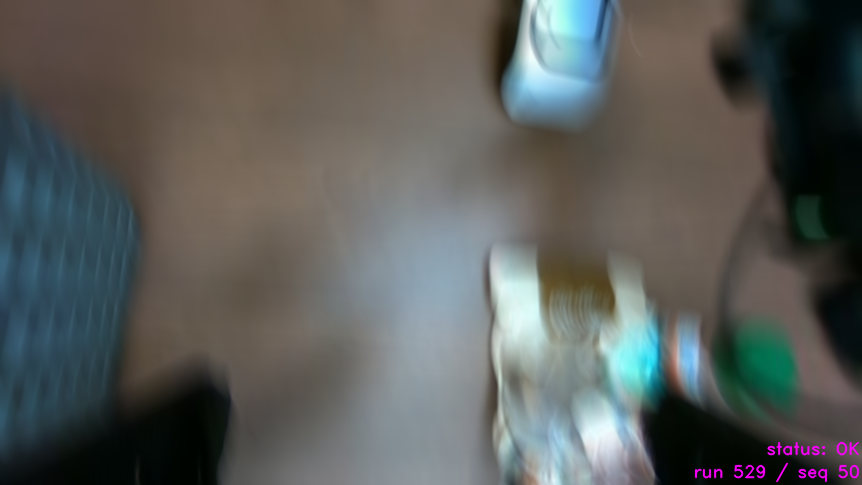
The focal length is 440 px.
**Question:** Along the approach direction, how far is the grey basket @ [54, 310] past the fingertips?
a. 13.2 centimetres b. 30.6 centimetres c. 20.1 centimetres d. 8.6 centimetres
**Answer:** a. 13.2 centimetres

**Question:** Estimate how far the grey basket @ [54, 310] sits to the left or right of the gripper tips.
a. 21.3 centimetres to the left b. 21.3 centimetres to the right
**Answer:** a. 21.3 centimetres to the left

